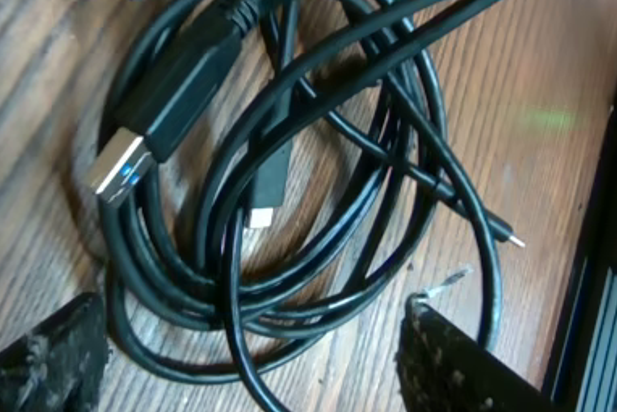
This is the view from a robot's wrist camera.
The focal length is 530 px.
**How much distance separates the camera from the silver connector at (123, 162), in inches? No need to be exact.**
4

